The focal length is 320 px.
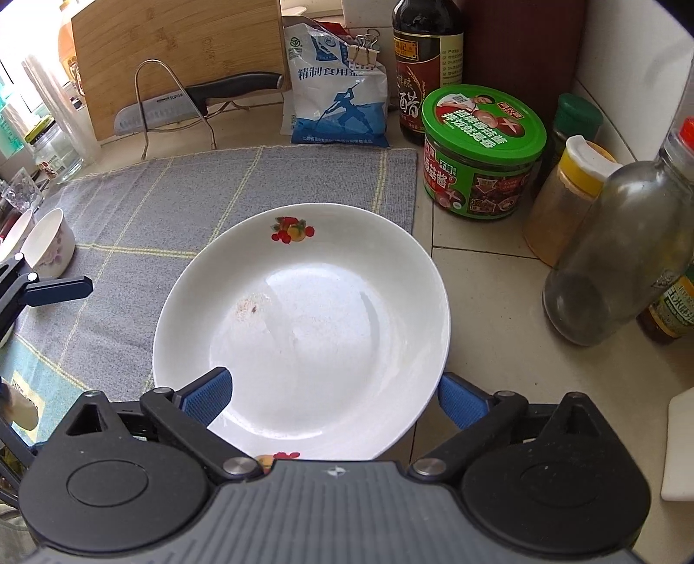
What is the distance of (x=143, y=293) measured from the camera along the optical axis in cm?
27.2

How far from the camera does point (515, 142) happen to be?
7.46 inches

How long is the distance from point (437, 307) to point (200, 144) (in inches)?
15.64

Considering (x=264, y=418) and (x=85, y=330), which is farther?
(x=85, y=330)

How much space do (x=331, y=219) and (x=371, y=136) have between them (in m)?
0.16

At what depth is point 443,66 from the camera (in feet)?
0.73

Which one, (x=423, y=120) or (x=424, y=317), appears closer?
(x=424, y=317)

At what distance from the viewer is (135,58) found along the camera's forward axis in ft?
0.96

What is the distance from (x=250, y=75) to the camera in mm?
297

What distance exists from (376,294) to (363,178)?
5.90 inches

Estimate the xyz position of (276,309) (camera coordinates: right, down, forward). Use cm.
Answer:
(-3.7, 0.8, 20.5)

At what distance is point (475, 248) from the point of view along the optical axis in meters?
0.24

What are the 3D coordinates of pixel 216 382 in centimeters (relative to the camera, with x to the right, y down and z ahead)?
(-4.5, 3.2, 11.4)

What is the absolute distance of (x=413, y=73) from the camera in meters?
0.24

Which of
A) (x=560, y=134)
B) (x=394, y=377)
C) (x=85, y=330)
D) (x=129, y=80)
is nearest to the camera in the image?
(x=394, y=377)

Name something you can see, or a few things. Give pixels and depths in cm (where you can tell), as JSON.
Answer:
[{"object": "leaning cutting board", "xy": [173, 57], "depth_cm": 29.5}, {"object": "small floral bowl", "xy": [48, 242]}, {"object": "cleaver", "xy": [187, 103], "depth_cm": 33.6}]

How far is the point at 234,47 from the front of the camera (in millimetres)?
289

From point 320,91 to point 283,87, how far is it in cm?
5.8
